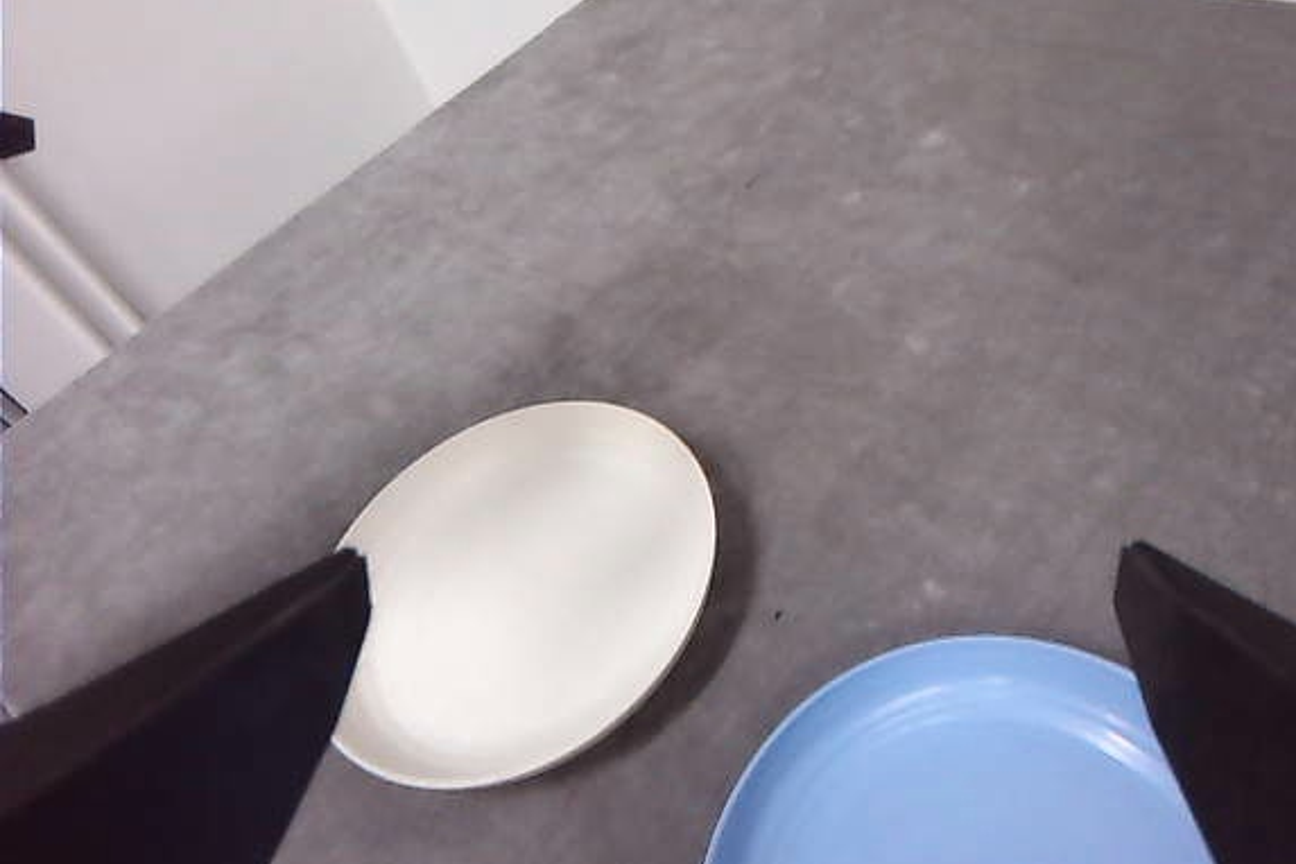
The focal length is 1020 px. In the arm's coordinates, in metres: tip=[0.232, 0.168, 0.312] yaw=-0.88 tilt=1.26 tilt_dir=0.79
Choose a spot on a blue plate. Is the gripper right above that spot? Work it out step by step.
Blue plate: pixel (987, 756)
Going straight down, the gripper lands: below the picture
Gap right in the picture ≈ 0.011 m
Gap up in the picture ≈ 0.113 m
Picture right, in the arm's axes = (cos(yaw), sin(yaw)) = (cos(-0.88), sin(-0.88)) = (0.637, -0.771)
Picture up, in the arm's axes = (-sin(yaw), cos(yaw)) = (0.771, 0.637)
Move = gap right · picture right + gap up · picture up = 0.011 · (0.637, -0.771) + 0.113 · (0.771, 0.637) = (0.094, 0.064) m
Target = tip + move = (0.232, 0.168) + (0.094, 0.064) = (0.326, 0.232) m
Length of the move = √(0.094² + 0.064²) = 0.114 m
Lined up (within 0.02 m)? 0.114 ≥ 0.02, so no
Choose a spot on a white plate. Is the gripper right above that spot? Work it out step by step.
White plate: pixel (539, 550)
Going straight down, the gripper lands: below the picture
Gap right in the picture ≈ -0.183 m
Gap up in the picture ≈ 0.239 m
Picture right, in the arm's axes = (cos(yaw), sin(yaw)) = (cos(-0.88), sin(-0.88)) = (0.637, -0.771)
Picture up, in the arm's axes = (-sin(yaw), cos(yaw)) = (0.771, 0.637)
Move = gap right · picture right + gap up · picture up = -0.183 · (0.637, -0.771) + 0.239 · (0.771, 0.637) = (0.068, 0.293) m
Target = tip + move = (0.232, 0.168) + (0.068, 0.293) = (0.300, 0.461) m
Length of the move = √(0.068² + 0.293²) = 0.301 m
Lined up (within 0.02 m)? 0.301 ≥ 0.02, so no
